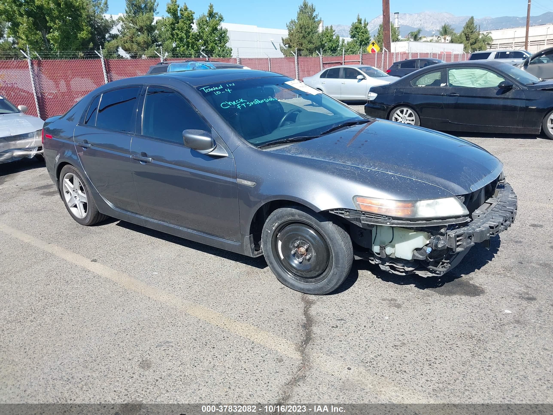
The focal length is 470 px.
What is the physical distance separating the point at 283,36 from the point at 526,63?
5899 cm

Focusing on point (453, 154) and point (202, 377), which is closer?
point (202, 377)

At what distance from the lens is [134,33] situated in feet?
139

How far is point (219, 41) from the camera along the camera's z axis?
3941 centimetres

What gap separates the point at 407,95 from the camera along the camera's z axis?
9305mm

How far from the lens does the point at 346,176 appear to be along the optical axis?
10.7ft

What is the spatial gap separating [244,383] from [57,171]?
4.06 metres

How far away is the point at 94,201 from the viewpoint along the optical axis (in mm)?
5137

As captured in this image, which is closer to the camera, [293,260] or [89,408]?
[89,408]

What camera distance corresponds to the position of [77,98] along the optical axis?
15.9 m

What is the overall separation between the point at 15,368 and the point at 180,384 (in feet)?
3.74

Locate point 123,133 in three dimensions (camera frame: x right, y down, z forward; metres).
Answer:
(-1.49, -0.72, 4.54)

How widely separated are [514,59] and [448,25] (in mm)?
63160

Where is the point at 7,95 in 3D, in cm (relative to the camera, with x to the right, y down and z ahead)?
(-809, -336, 1409)

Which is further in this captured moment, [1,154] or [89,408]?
[1,154]

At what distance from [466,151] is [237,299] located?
224cm

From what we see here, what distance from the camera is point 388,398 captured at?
2492 millimetres

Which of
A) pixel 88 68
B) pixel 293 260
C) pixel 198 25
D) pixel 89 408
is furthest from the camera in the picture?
pixel 198 25

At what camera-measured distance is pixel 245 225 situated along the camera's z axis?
12.3ft

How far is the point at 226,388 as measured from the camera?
104 inches

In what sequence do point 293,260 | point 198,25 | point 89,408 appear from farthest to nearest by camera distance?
1. point 198,25
2. point 293,260
3. point 89,408

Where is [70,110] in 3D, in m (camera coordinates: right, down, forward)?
(-2.36, -1.11, 5.37)

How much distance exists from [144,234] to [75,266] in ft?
2.97
